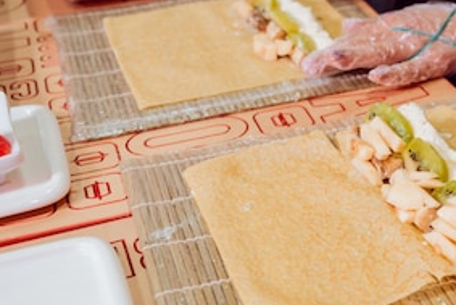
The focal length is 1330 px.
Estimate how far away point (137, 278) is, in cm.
83.0
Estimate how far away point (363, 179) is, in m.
0.896
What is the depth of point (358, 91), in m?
1.024
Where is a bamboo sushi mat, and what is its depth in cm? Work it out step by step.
Location: (115, 96)
Endpoints: (63, 76), (366, 79)
Span in pixels = sqrt((366 - 63)**2 + (79 - 76)**2) = 303 px
True span ~ 23.1 cm
Distance from the camera = focal length * true span / span in pixels = 1330 * 23.1 / 303 = 101.4 cm
